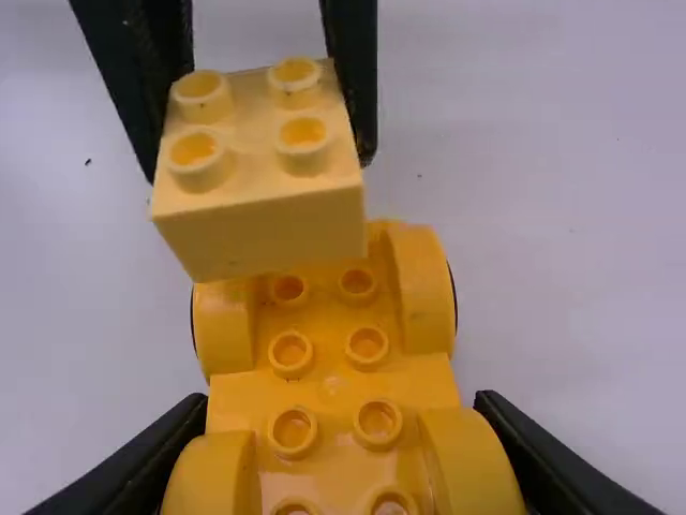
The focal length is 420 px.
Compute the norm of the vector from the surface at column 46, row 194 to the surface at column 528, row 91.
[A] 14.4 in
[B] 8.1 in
B
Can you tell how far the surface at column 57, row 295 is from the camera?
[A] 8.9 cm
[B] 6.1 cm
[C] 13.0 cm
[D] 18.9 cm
C
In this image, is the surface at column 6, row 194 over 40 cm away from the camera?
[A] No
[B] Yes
A
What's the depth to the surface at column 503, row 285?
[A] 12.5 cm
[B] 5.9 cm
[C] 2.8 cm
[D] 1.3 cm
A
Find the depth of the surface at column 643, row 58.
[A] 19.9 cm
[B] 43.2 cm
A
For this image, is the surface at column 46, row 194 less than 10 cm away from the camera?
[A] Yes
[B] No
B
